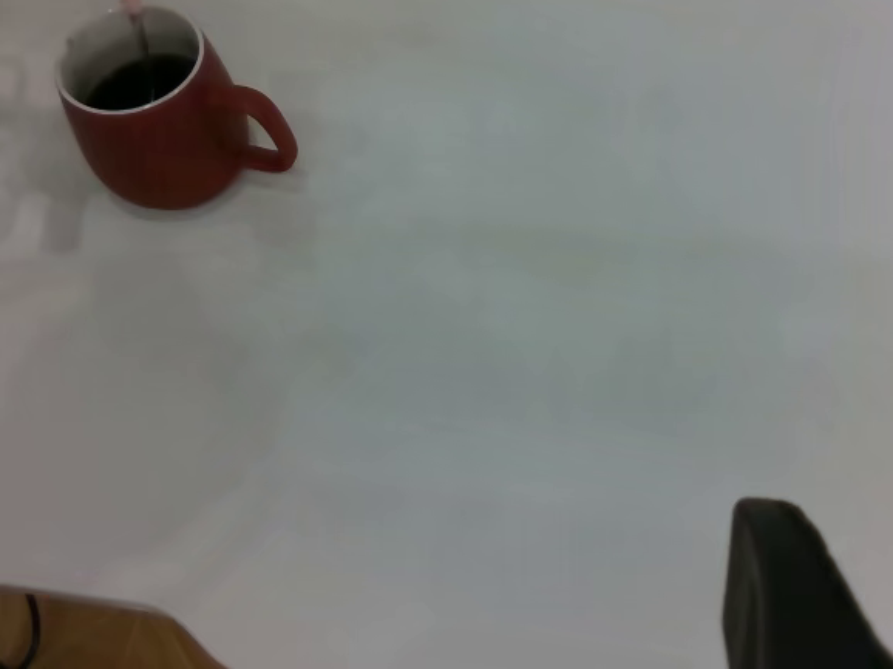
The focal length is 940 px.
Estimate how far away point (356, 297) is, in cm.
54.6
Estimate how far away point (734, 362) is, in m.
0.528
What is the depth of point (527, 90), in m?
0.626
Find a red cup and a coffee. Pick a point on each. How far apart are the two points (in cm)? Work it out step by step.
Red cup: at (170, 152), depth ≈ 52.9 cm
Coffee: at (149, 78), depth ≈ 55.4 cm
Gap in the image plane ≈ 5.2 cm
Depth gap = 55.4 − 52.9 = 2.5 cm
Distance = √(gap in the image plane² + depth gap²) = √(5.2² + 2.5²) = 5.8 cm
